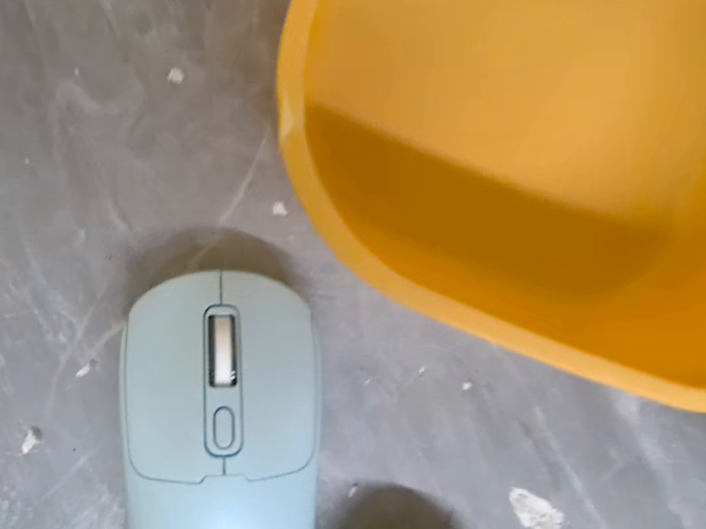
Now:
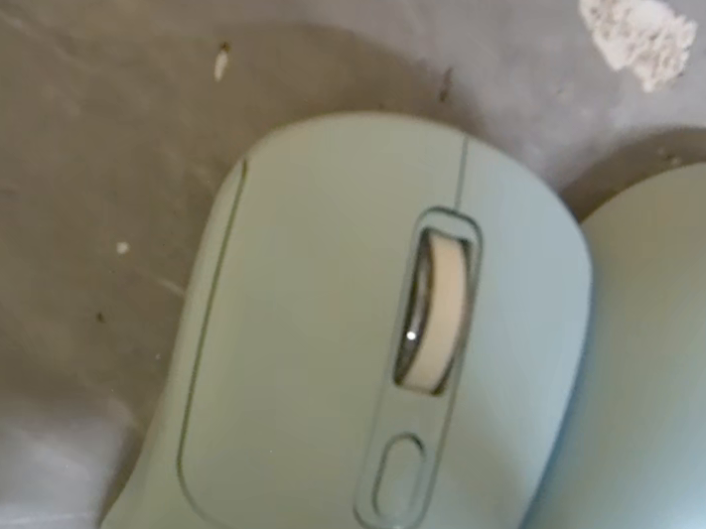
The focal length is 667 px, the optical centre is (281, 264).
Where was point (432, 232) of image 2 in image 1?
out of view
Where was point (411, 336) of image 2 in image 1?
out of view
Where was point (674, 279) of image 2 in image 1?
out of view
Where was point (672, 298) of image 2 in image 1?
out of view
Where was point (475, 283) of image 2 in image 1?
out of view
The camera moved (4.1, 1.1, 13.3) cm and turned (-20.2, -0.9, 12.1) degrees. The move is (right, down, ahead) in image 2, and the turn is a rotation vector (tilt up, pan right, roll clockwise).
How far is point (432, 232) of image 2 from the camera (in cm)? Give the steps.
Match in image 1: out of view, so can't triangulate
Depth ≈ 8.2 cm
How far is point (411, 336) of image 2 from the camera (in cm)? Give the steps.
Match in image 1: out of view, so can't triangulate
Depth ≈ 8.1 cm
